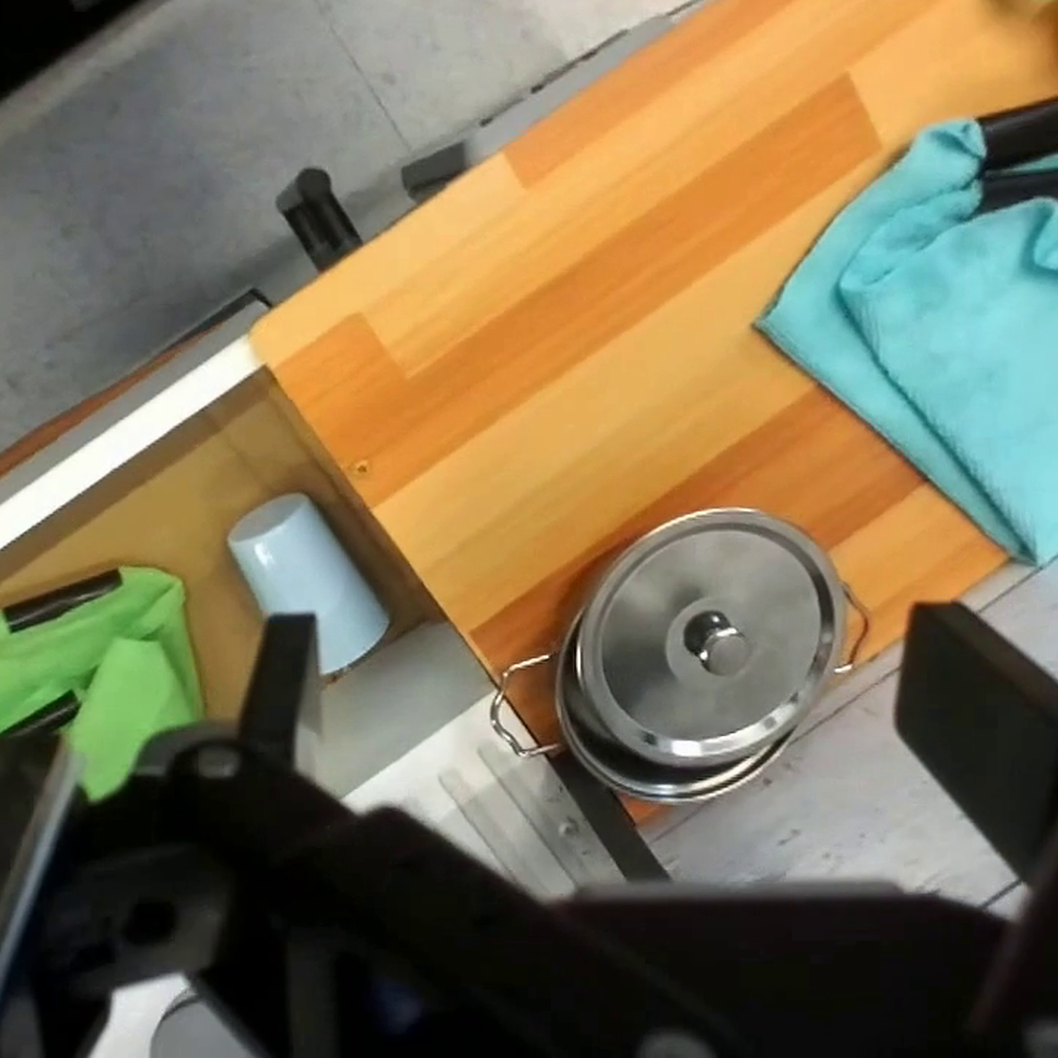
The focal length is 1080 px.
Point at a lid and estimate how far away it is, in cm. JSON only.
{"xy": [654, 667], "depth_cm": 38.0}
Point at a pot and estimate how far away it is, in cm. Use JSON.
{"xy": [644, 775], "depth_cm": 39.2}
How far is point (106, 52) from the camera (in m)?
0.857
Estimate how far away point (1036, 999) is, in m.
0.073
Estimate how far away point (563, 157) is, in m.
0.357
